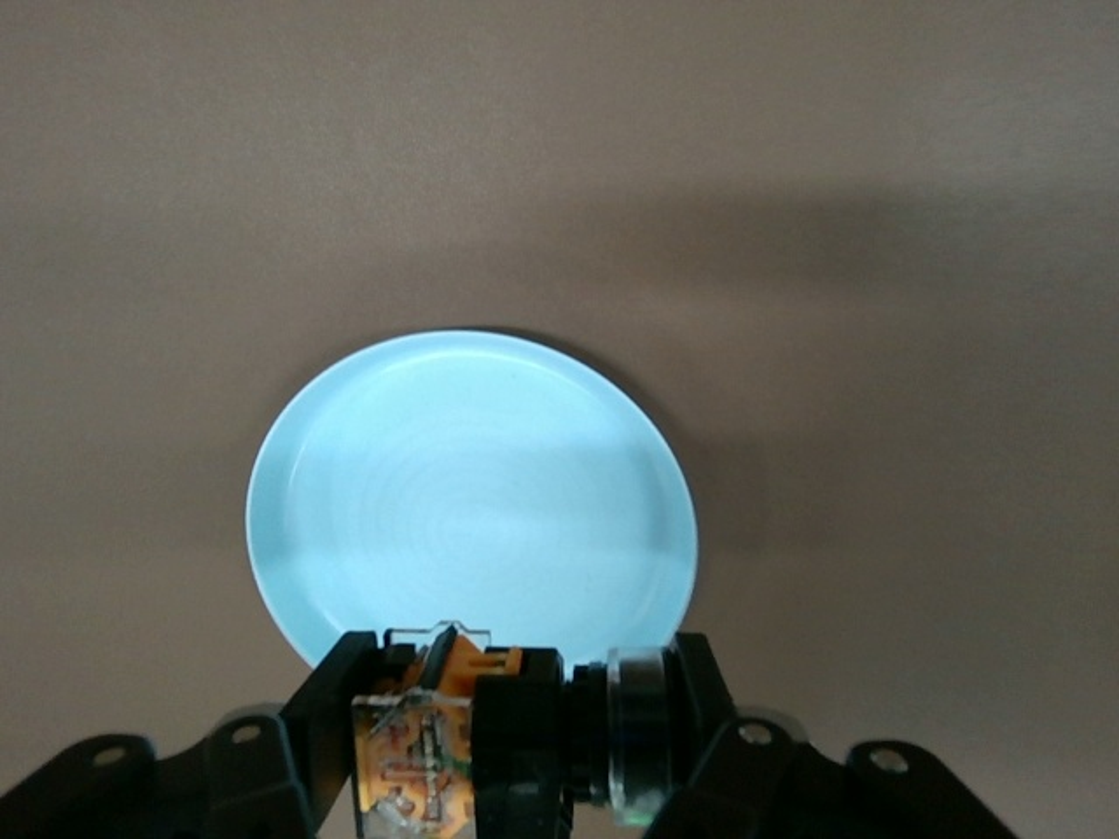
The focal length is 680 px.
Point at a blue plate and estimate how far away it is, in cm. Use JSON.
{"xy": [457, 476], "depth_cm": 28.5}
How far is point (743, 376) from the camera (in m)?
0.271
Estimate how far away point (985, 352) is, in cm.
26.4
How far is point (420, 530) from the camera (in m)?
0.293
